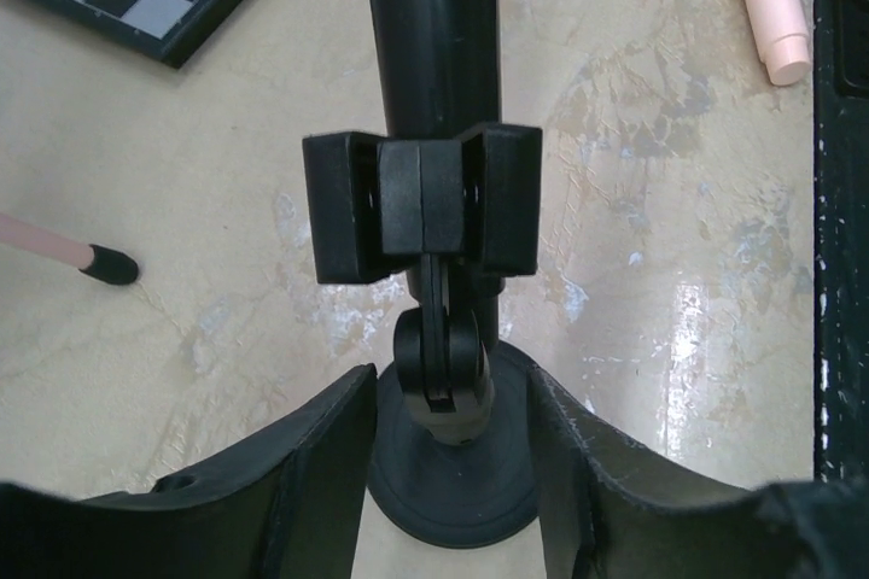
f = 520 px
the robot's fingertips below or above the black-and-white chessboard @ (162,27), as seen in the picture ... Below.
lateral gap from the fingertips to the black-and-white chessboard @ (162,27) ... Left by 209 millimetres.
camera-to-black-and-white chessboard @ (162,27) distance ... 355 millimetres.
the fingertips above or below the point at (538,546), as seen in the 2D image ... Above.
